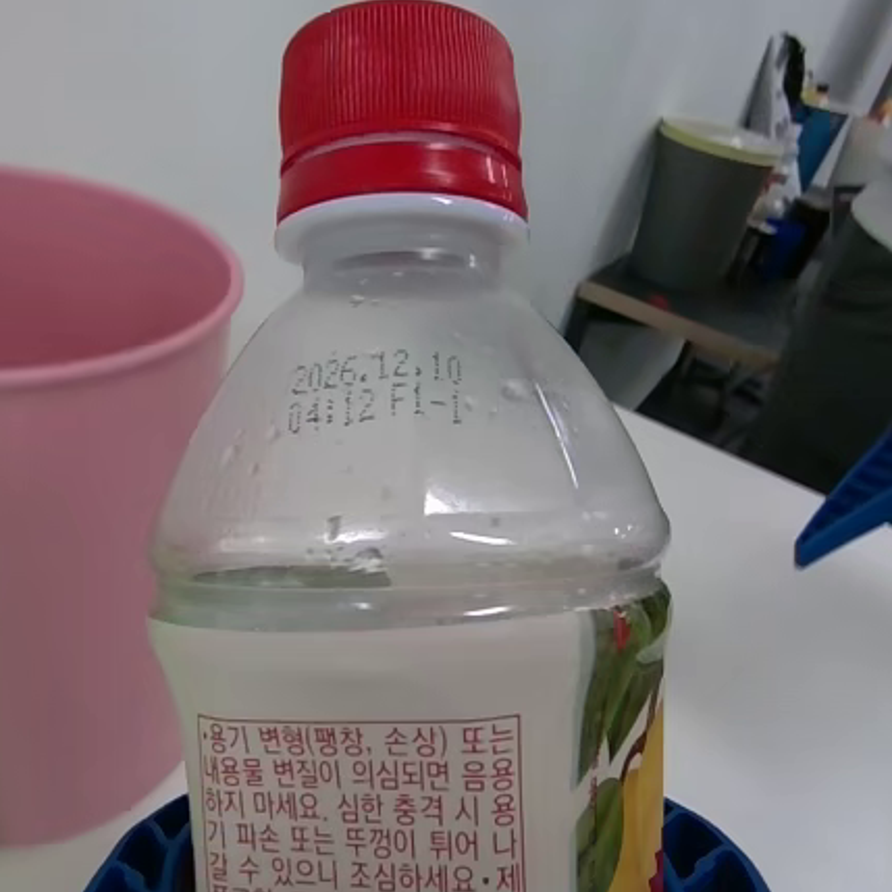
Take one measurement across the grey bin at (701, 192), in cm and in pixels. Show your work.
Actual size ~ 16.6 cm
Edges: (647, 195), (746, 217)
Apparent size = sqrt((746 - 647)**2 + (217 - 195)**2) = 101 px
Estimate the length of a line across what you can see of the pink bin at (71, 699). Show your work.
Actual size ~ 25.9 cm
Edges: (86, 184), (86, 826)
Apparent size = 826 - 184 = 642 px
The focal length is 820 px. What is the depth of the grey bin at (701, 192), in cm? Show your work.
Depth = focal length * actual size / apparent size = 820 * 16.6 / 101 = 134.8 cm
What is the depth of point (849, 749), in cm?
46.2
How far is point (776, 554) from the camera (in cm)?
60.6
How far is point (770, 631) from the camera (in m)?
0.534
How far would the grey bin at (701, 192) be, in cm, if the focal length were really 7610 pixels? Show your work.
Depth = focal length * actual size / apparent size = 7610 * 16.6 / 101 = 1250.8 cm
